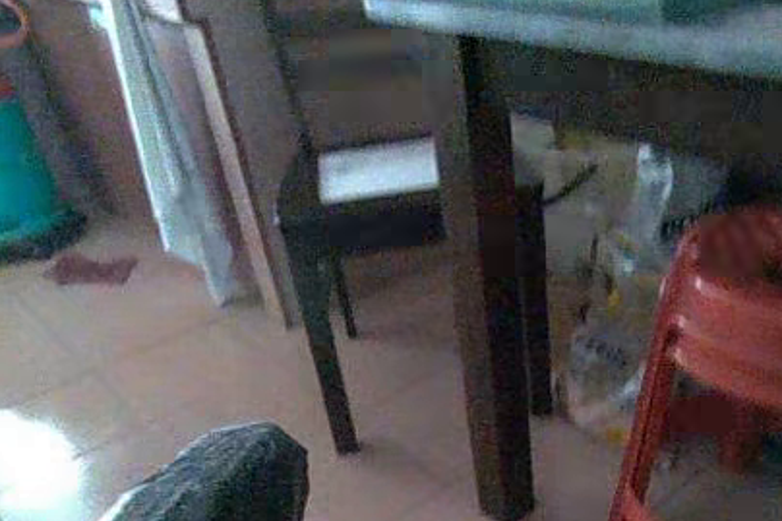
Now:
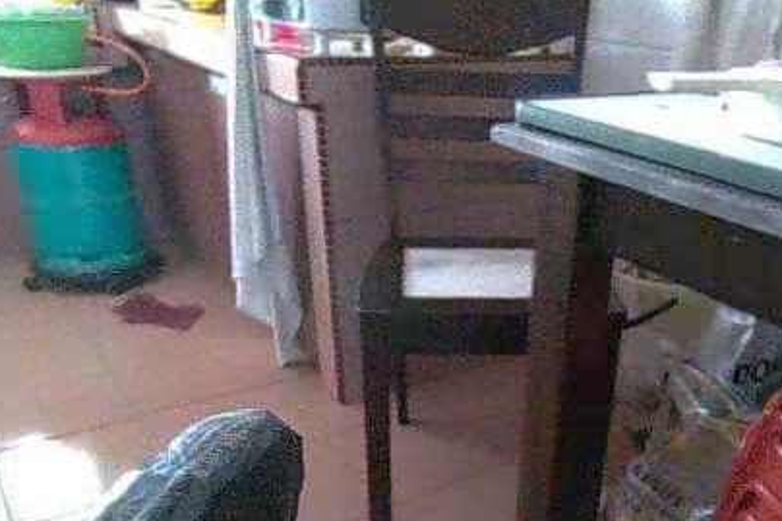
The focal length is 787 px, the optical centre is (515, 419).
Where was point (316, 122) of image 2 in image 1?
[204, 39]
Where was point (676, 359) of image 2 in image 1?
[602, 223]
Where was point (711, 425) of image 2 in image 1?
[642, 281]
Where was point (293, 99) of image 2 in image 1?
[176, 18]
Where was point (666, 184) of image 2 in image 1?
[534, 27]
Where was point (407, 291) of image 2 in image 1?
[326, 199]
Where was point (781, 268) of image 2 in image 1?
[656, 93]
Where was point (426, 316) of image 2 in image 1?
[350, 221]
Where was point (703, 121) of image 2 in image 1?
out of view
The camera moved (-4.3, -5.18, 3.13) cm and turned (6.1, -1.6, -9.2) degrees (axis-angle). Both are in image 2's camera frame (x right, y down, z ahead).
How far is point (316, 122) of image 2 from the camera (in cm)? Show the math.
Match in image 1: (204, 39)
Lens distortion: small
Corrected for the turn = (204, 39) rotated by (-6.1, 1.6, 9.2) degrees = (297, 100)
Parallax in y = 100 - 122 = -22 px
Pixels from centre = 100 - 419 = -319 px
Depth = (focal length × move down - pixels from centre × move ahead) / parallax = (787 × (-5.18) - (-319) × 3.13) / (-22) = (-4076.66 - (-998.47)) / (-22) = -3078.19 / (-22) = 139.9 cm
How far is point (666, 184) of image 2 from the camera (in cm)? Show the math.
Match in image 1: (534, 27)
Lens distortion: small
Corrected for the turn = (534, 27) rotated by (-6.1, 1.6, 9.2) degrees = (608, 135)
Parallax in x = 608 - 666 = -58 px
Pixels from centre = 608 - 515 = 93 px
Depth = (focal length × move right - pixels from centre × move ahead) / parallax = (787 × (-4.3) - 93 × 3.13) / (-58) = (-3384.1 - 291.09) / (-58) = -3675.19 / (-58) = 63.4 cm
